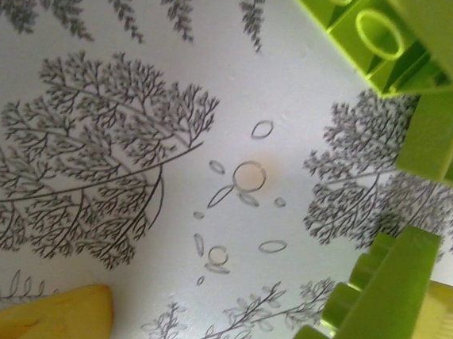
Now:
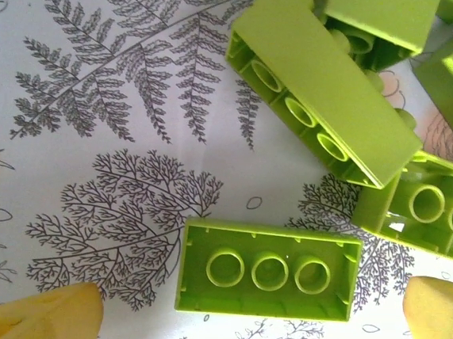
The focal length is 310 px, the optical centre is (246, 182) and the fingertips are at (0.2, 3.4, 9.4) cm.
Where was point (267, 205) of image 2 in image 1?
[281, 133]
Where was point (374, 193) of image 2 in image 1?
[439, 110]
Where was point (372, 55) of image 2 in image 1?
out of view
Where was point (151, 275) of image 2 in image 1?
[127, 225]
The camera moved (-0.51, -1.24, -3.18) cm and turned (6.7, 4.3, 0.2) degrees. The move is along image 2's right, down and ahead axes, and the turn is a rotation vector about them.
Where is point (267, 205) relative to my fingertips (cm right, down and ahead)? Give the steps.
Same point in image 1: (281, 133)
Lens distortion: small
Corrected for the turn = (281, 133) rotated by (-6.7, -4.3, -0.2) degrees = (257, 170)
Parallax in y = 170 - 205 = -35 px
Pixels from centre = 170 - 182 = -12 px
Depth = (focal length * move down - pixels from centre * move ahead) / parallax = (310 * (-1.24) - (-12) * (-3.18)) / (-35) = (-384.4 - 38.16) / (-35) = -422.56 / (-35) = 12.1 cm
Right of the camera = (x - centre x) * depth / focal length = (267 - 246) * 12.1 / 310 = 0.8 cm
Down from the camera = (y - centre y) * depth / focal length = (205 - 182) * 12.1 / 310 = 0.9 cm
From the fingertips = (right, down, depth) - fingertips = (0.8, 0.9, 12.1) - (0.2, 3.4, 9.4) = (0.6, -2.5, 2.7) cm
Between the fingers? no
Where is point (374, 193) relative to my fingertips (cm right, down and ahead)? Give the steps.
Same point in image 1: (439, 110)
Lens distortion: small
Corrected for the turn = (439, 110) rotated by (-6.7, -4.3, -0.2) degrees = (405, 149)
Parallax in y = 149 - 193 = -44 px
Pixels from centre = 149 - 182 = -33 px
Depth = (focal length * move down - pixels from centre * move ahead) / parallax = (310 * (-1.24) - (-33) * (-3.18)) / (-44) = (-384.4 - 104.94) / (-44) = -489.34 / (-44) = 11.1 cm
Right of the camera = (x - centre x) * depth / focal length = (374 - 246) * 11.1 / 310 = 4.6 cm
Down from the camera = (y - centre y) * depth / focal length = (193 - 182) * 11.1 / 310 = 0.4 cm
From the fingertips = (right, down, depth) - fingertips = (4.6, 0.4, 11.1) - (0.2, 3.4, 9.4) = (4.4, -3.0, 1.7) cm
Between the fingers? no
